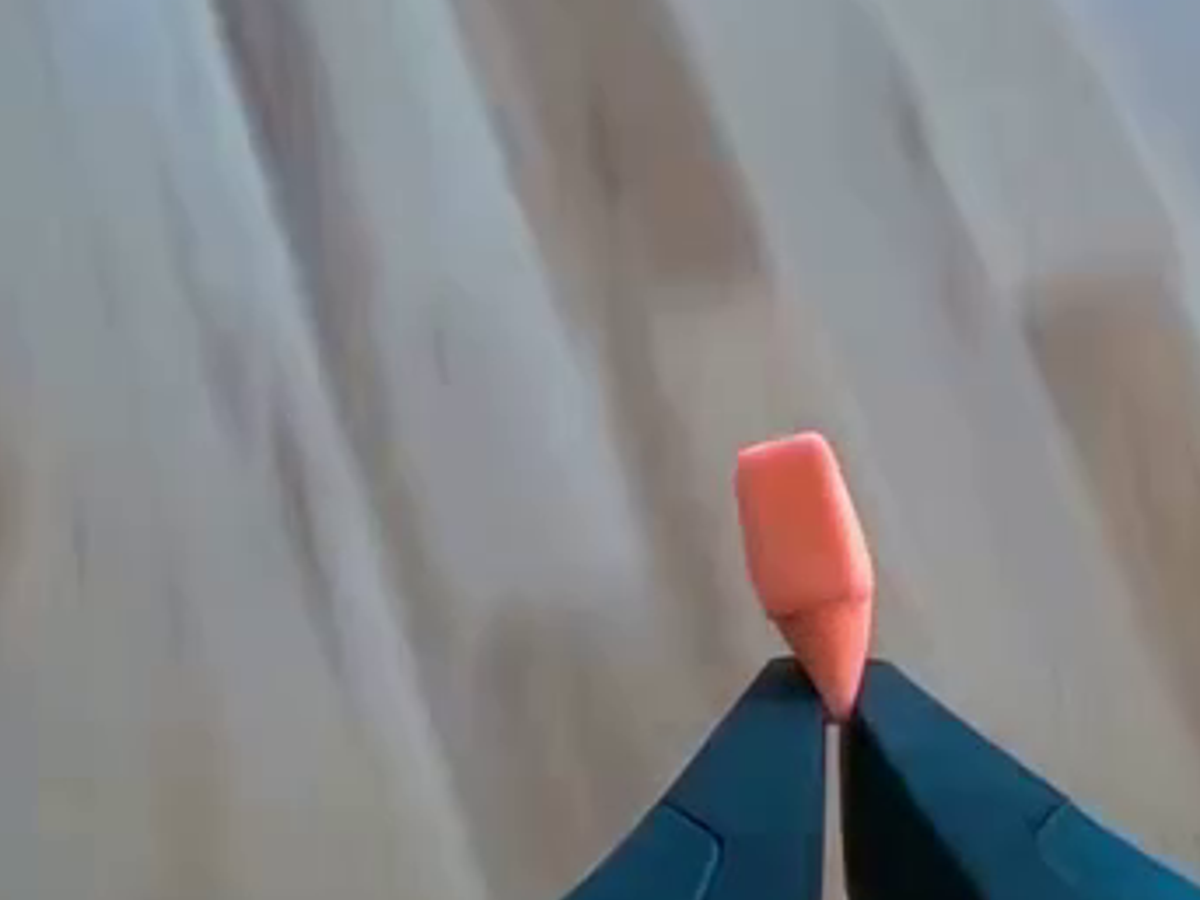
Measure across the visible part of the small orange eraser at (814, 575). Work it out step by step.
Real span: about 1.0 cm
Edges: (757, 591), (868, 561)
Span in the image = sqrt((868 - 757)^2 + (591 - 561)^2) = 115 px
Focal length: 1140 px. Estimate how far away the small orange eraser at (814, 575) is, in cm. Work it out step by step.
Distance = focal length * real span / span in the image = 1140 * 1.0 / 115 = 9.9 cm
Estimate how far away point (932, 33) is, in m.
0.24
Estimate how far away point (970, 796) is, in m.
0.08
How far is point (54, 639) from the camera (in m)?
0.18
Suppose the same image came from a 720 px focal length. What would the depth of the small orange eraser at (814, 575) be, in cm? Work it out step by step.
Distance = focal length * real span / span in the image = 720 * 1.0 / 115 = 6.3 cm
